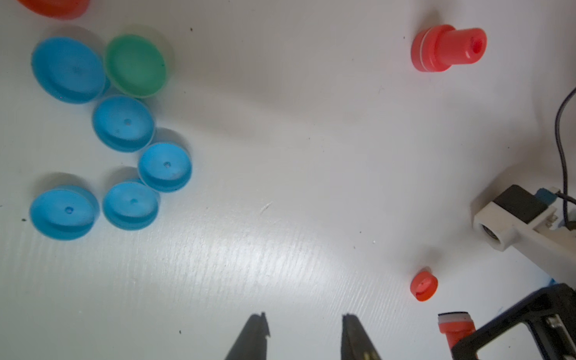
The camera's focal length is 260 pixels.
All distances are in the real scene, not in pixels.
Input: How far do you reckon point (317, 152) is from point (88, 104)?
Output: 12.4cm
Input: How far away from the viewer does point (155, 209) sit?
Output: 15.0cm
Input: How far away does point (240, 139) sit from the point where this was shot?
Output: 15.6cm
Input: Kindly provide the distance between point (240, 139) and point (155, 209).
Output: 6.0cm
